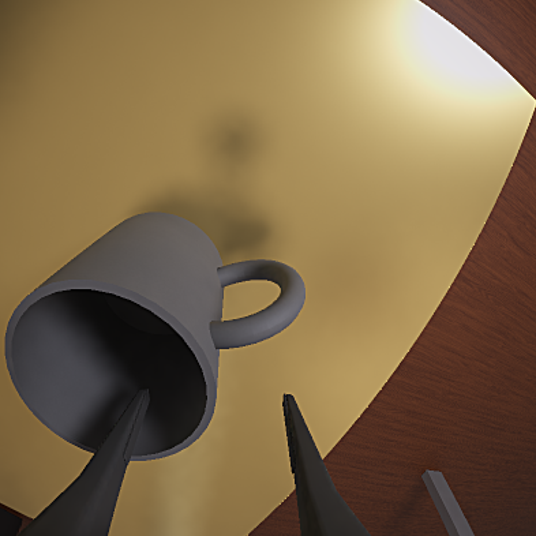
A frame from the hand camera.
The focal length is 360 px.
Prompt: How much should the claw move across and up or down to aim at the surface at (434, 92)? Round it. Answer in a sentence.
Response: 12 cm to the right and 14 cm up should do it.

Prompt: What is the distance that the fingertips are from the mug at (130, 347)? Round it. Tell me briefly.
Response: 7 cm.

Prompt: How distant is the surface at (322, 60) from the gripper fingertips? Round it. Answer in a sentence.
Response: The fingertips are 17 cm from the surface at (322, 60).

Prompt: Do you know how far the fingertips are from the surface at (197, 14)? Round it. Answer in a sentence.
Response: I'd put it at 19 cm.

